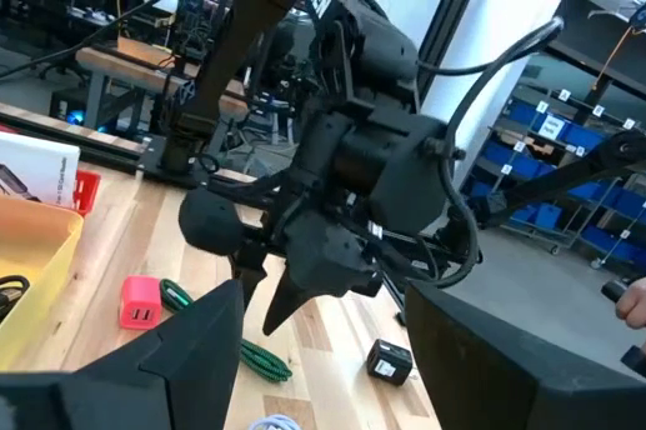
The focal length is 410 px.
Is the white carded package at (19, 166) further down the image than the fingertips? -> No
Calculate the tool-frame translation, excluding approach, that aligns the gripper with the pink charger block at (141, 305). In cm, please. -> Left by 14.5 centimetres, then down by 13.5 centimetres
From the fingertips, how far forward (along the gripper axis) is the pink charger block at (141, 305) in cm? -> 22.3 centimetres
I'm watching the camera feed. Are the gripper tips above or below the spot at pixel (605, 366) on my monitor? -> Above
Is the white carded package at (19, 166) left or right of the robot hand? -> Left
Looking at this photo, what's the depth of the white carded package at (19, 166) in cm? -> 40.9 centimetres
